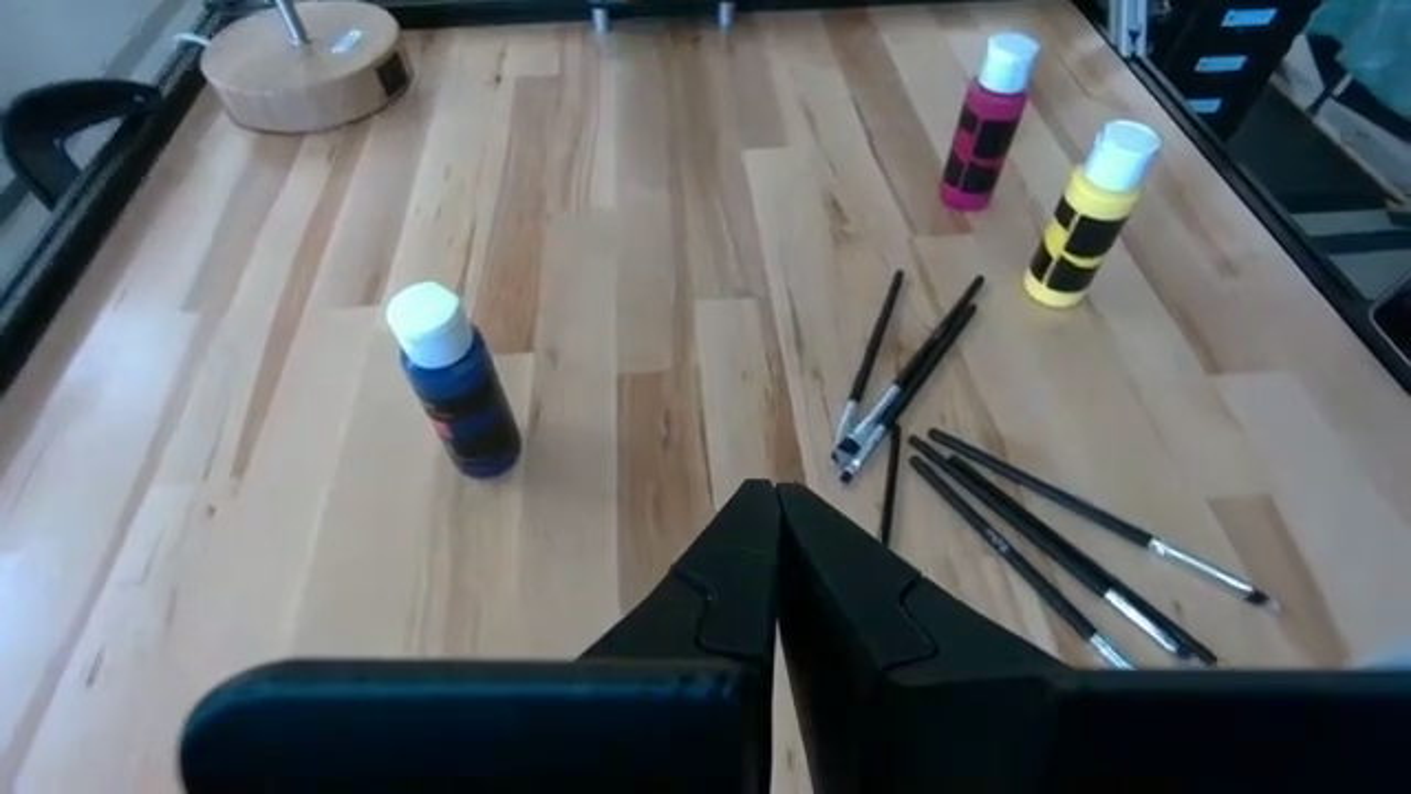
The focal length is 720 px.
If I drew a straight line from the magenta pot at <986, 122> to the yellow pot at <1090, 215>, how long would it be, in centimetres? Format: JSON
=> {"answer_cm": 9.0}
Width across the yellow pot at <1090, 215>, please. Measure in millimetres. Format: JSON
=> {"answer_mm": 32}
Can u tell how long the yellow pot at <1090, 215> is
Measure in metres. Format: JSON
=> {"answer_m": 0.099}
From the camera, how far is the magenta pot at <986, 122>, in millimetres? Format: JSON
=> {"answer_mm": 402}
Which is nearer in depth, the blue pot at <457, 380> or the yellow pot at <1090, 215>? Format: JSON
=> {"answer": "blue pot"}
